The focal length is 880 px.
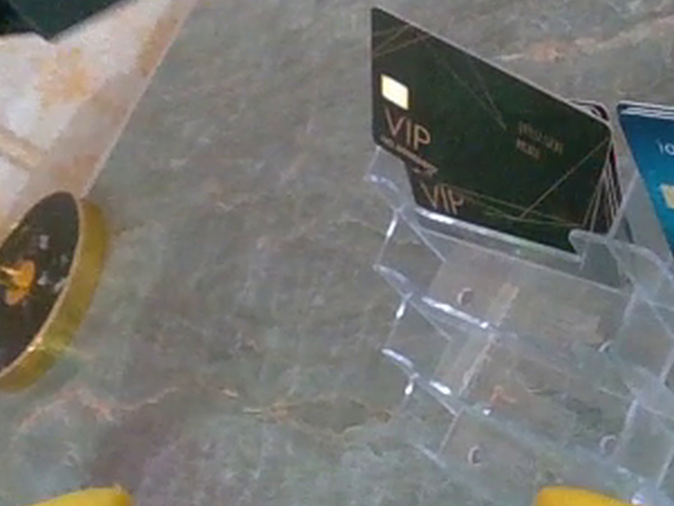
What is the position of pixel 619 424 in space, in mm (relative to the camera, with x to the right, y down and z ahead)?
(96, 58, 303)

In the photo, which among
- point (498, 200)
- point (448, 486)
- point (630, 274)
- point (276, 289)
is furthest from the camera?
point (276, 289)

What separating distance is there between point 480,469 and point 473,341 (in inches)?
2.06

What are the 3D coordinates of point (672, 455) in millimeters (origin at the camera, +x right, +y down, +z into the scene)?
(108, 65, 287)

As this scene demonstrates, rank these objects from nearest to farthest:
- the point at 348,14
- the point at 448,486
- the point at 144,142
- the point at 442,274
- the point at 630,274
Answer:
the point at 630,274
the point at 448,486
the point at 442,274
the point at 348,14
the point at 144,142

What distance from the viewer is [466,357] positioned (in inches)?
14.24

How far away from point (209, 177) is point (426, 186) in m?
0.296

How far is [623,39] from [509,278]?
0.116m

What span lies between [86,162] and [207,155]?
18.4cm

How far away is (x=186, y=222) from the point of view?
560 mm

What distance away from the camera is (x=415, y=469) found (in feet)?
1.170

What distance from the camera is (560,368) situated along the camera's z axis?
328 mm

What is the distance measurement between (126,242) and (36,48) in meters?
0.233

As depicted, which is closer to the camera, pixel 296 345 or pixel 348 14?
pixel 296 345

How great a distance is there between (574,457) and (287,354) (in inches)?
6.66

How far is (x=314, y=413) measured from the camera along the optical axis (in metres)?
0.409

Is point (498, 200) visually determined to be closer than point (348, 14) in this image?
Yes

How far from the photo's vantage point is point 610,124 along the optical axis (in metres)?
0.218

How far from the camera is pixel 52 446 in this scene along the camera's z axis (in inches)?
22.07

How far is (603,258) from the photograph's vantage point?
24.2 centimetres

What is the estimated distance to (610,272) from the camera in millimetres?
243

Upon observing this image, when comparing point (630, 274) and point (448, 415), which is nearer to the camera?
point (630, 274)

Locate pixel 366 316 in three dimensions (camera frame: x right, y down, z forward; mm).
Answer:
(13, 29, 411)
